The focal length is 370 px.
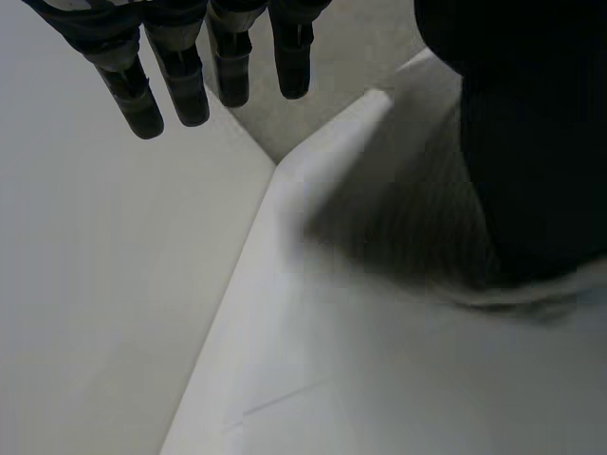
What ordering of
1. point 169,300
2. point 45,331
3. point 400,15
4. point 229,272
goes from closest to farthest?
1. point 45,331
2. point 169,300
3. point 229,272
4. point 400,15

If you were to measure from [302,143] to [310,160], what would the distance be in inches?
5.92

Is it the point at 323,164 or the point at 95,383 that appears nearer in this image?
the point at 95,383

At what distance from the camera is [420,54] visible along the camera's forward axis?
571mm

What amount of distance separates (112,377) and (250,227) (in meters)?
0.257

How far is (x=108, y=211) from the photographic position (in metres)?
0.346

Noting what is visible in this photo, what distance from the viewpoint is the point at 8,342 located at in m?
0.242

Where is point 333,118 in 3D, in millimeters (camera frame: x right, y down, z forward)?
(51, -197, 651)

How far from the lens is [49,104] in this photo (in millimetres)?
348

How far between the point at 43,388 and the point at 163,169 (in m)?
0.255

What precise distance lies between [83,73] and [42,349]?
0.981 ft

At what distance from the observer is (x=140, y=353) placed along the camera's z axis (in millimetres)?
306

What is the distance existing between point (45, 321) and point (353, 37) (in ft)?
1.823

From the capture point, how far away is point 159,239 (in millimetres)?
374

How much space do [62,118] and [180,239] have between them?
0.159 meters

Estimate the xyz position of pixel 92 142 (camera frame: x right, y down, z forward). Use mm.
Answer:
(-211, -88, 369)

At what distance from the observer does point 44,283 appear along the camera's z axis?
275 millimetres

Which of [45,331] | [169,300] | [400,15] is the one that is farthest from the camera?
[400,15]

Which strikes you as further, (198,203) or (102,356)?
(198,203)

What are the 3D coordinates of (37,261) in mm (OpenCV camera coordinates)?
(-202, 23, 279)

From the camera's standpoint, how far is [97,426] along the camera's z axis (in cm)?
26.0

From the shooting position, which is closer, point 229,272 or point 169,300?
point 169,300

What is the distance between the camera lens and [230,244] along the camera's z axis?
44.9 centimetres
